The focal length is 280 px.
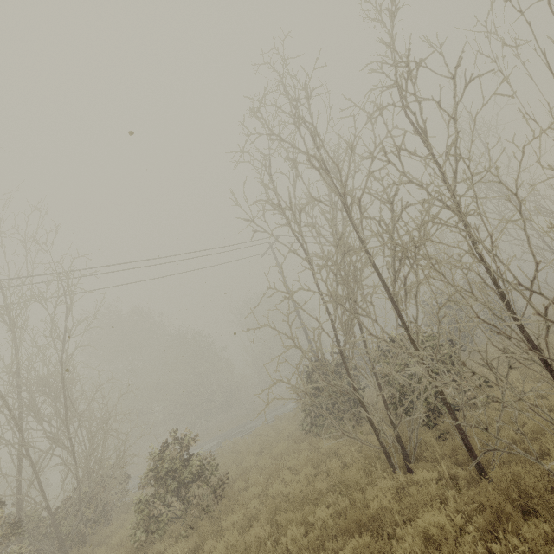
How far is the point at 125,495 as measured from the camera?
12.1 meters

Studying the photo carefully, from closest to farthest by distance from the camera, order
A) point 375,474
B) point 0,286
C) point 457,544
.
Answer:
point 457,544 → point 375,474 → point 0,286

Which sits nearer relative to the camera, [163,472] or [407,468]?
[407,468]

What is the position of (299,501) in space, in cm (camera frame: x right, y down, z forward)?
(56, 569, 702)

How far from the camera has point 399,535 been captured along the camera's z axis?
192 inches

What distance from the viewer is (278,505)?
709cm

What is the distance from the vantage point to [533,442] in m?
5.90

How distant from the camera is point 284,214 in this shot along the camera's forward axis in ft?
27.6

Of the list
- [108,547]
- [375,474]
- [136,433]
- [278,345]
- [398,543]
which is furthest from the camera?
[278,345]

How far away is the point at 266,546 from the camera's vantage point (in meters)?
6.07

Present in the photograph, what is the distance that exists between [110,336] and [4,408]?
2708 cm

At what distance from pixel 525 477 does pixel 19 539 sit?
591 inches

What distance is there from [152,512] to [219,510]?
2.03 meters

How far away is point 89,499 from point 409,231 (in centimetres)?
1622

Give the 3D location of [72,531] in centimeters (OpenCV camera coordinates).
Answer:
(-752, 934, 1018)

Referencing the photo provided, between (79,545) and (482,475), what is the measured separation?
13.5m

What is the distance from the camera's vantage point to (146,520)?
845 centimetres

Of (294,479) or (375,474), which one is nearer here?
(375,474)

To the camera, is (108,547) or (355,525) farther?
(108,547)

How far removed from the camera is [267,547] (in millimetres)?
5891

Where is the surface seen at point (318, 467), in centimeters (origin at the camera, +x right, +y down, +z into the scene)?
(141, 653, 948)

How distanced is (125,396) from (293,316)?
2334 centimetres

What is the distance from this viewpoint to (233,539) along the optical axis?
20.3 feet
